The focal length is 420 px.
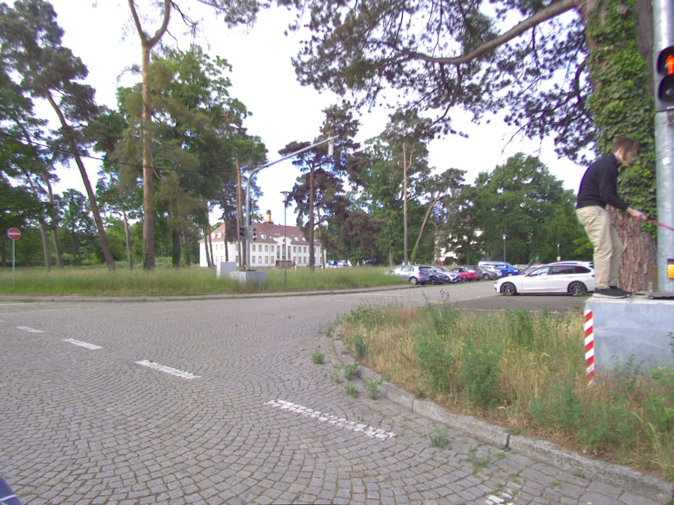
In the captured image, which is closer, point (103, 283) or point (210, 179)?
point (103, 283)

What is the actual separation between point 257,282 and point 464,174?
6435 cm

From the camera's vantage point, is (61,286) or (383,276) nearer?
(61,286)

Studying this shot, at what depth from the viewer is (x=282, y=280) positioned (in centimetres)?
2323

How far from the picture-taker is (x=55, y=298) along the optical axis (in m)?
19.0

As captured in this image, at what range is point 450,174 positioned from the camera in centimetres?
8023

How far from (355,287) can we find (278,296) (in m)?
6.55

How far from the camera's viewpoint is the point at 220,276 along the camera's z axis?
863 inches

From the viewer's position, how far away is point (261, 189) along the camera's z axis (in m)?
61.8

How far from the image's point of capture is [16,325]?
1009 cm

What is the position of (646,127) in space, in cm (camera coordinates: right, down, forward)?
(484, -190, 695)

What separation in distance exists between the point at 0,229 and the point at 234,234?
51498mm

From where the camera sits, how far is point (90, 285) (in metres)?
20.1

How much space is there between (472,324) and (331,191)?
2869 centimetres

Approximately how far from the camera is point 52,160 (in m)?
28.0

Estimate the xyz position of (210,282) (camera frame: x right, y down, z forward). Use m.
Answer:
(-6.65, 1.52, 21.75)

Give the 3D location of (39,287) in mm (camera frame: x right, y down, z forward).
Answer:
(-14902, 1719, 20119)

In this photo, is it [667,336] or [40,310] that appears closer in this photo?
[667,336]

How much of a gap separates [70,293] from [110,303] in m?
3.15

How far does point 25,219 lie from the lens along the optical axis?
77.7ft

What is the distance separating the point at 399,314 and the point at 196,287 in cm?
1441

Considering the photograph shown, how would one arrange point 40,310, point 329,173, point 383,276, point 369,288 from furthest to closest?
1. point 329,173
2. point 383,276
3. point 369,288
4. point 40,310

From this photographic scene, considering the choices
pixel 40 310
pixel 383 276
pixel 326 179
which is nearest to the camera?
pixel 40 310
